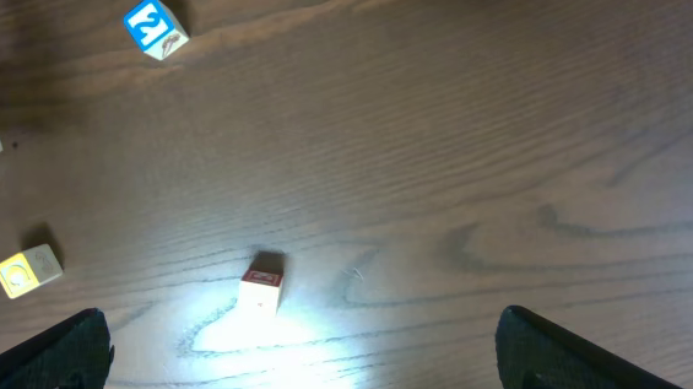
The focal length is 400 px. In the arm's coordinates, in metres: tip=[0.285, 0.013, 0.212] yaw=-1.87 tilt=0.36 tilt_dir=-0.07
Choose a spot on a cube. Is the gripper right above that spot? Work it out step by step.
Cube: at (260, 284)
Where the gripper would land: (322, 215)
Offset right in the picture ≈ -0.045 m
Offset up in the picture ≈ -0.048 m
Picture right, in the arm's axes = (cos(yaw), sin(yaw)) = (cos(-1.87), sin(-1.87)) = (-0.295, -0.956)
Picture up, in the arm's axes = (-sin(yaw), cos(yaw)) = (0.956, -0.295)
Move = offset right × picture right + offset up × picture up = -0.045 × (-0.295, -0.956) + (-0.048) × (0.956, -0.295) = (-0.033, 0.057) m
New position = tip + move = (0.285, 0.013) + (-0.033, 0.057) = (0.252, 0.070) m
Length of the move = √((-0.033)² + 0.057²) = 0.066 m
Lined up (within 0.02 m)? 0.066 ≥ 0.02, so no
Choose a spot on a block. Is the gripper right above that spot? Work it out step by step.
Block: at (151, 23)
Where the gripper would land: (322, 215)
Offset right in the picture ≈ -0.122 m
Offset up in the picture ≈ 0.140 m
Picture right, in the arm's axes = (cos(yaw), sin(yaw)) = (cos(-1.87), sin(-1.87)) = (-0.295, -0.956)
Picture up, in the arm's axes = (-sin(yaw), cos(yaw)) = (0.956, -0.295)
Move = offset right × picture right + offset up × picture up = -0.122 × (-0.295, -0.956) + 0.140 × (0.956, -0.295) = (0.170, 0.075) m
New position = tip + move = (0.285, 0.013) + (0.170, 0.075) = (0.455, 0.088) m
Length of the move = √(0.170² + 0.075²) = 0.186 m
Lined up (within 0.02 m)? 0.186 ≥ 0.02, so no
